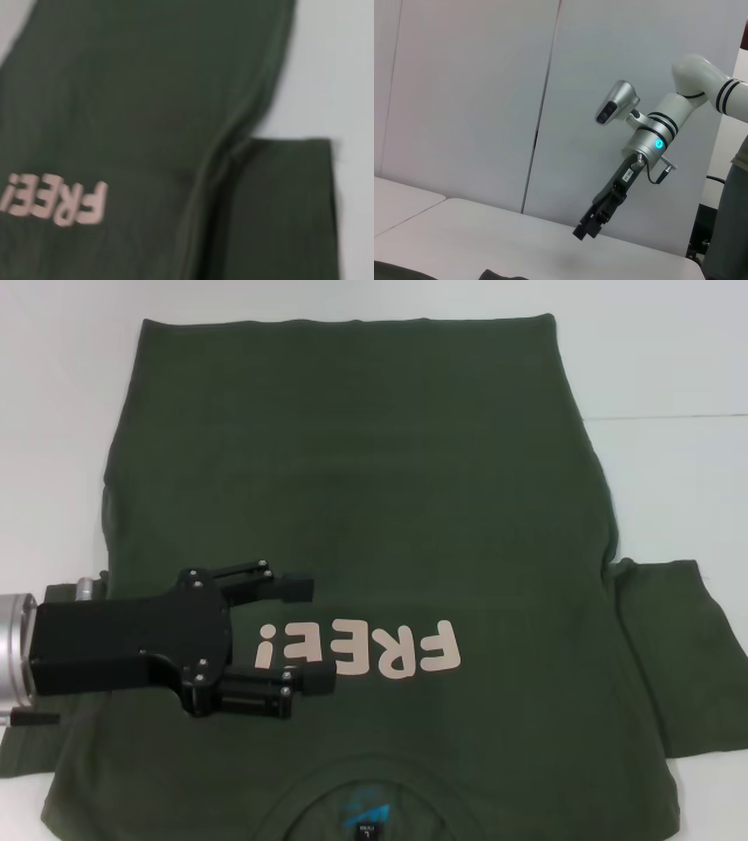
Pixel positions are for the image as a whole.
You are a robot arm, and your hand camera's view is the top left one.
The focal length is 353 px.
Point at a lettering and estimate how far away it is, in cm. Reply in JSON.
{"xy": [56, 200], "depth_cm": 43.2}
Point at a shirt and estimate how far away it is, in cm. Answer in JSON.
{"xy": [145, 87], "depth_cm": 45.0}
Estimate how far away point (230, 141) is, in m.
0.340
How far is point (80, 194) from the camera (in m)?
0.418
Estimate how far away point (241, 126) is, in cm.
34.7
